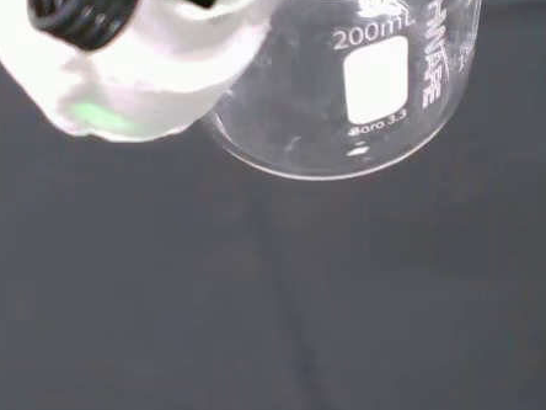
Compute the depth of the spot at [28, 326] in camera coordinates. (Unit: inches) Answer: Looking through the camera, the spot at [28, 326] is about 12.0in away.
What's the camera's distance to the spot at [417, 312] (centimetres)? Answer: From where the picture was taken, the spot at [417, 312] is about 31.7cm away.
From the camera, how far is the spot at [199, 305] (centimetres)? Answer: The range from the camera to the spot at [199, 305] is 31.5cm.
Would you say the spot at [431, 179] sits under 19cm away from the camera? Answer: nope
